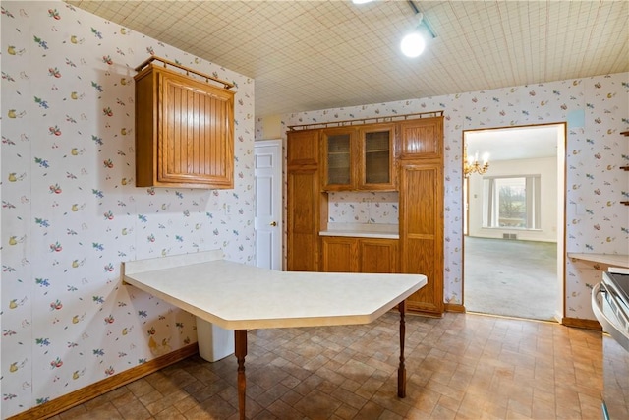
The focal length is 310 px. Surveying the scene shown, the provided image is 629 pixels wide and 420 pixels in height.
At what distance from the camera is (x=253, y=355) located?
2.57 meters

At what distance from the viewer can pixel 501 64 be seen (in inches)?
110

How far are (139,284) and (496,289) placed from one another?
449 cm

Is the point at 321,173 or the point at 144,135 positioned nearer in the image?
the point at 144,135

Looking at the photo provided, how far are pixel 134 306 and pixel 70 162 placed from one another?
1058mm

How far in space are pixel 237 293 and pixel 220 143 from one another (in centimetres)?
124

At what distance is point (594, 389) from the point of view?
2.08m

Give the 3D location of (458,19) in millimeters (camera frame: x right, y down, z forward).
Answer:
(963, -1275, 2102)

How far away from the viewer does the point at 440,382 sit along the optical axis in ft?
7.16

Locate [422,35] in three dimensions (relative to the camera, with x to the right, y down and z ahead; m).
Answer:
(0.75, -1.20, 2.18)

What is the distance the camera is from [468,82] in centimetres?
321

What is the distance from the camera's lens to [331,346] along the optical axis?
2.71 metres

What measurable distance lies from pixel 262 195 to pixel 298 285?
2829mm

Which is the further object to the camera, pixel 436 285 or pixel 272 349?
pixel 436 285

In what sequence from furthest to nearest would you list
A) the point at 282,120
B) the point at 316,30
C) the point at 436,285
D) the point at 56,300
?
the point at 282,120 → the point at 436,285 → the point at 316,30 → the point at 56,300

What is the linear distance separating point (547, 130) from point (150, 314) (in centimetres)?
639

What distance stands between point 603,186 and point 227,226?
362 centimetres

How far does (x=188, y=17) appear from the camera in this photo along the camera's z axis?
210 cm

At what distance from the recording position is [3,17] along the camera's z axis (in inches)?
67.6

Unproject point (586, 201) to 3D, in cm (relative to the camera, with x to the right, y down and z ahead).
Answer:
(268, -9, 310)

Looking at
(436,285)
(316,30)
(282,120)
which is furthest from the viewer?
(282,120)

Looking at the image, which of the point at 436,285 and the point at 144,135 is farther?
the point at 436,285

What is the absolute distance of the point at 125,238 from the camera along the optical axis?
7.25 feet
